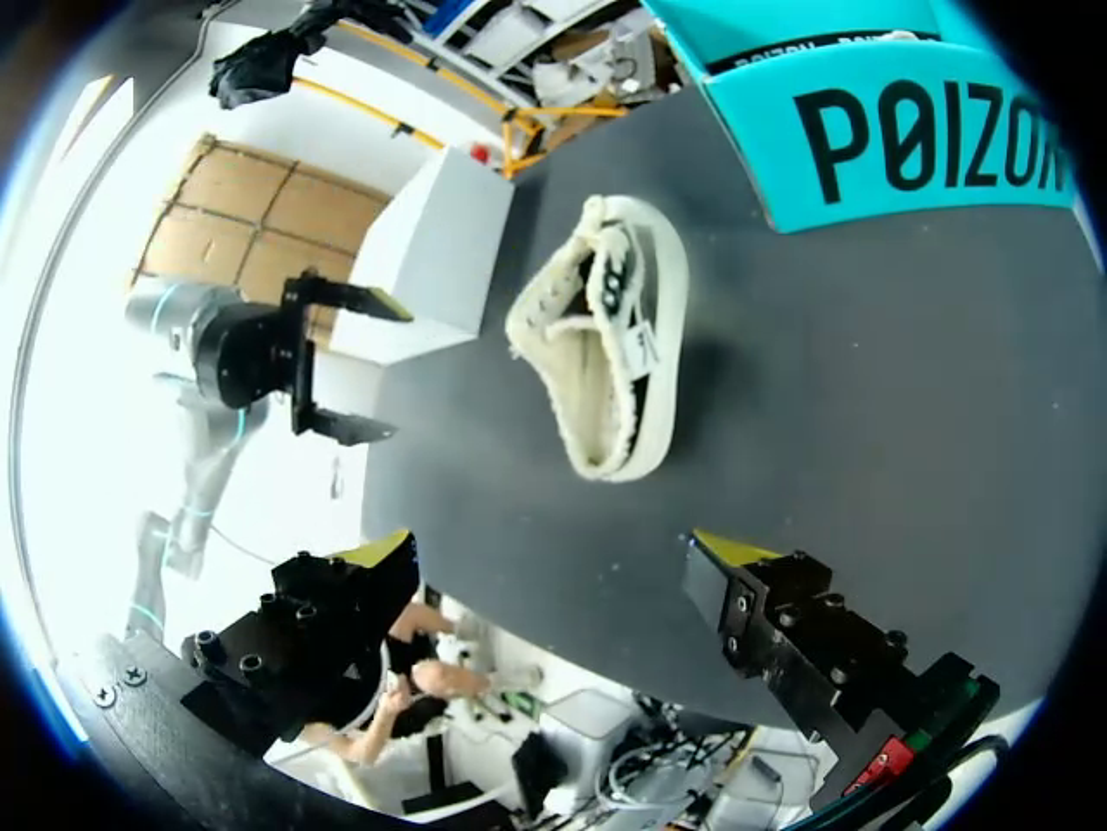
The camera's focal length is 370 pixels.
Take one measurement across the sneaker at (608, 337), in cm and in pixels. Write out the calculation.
Actual size ≈ 13.6 cm
Opposite edges: (505, 327), (681, 345)
Size in pixels = √((681 − 505)² + (345 − 327)²) = 177 px
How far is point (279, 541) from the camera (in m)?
1.166
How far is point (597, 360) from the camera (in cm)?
29.8
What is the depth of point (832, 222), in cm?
19.6
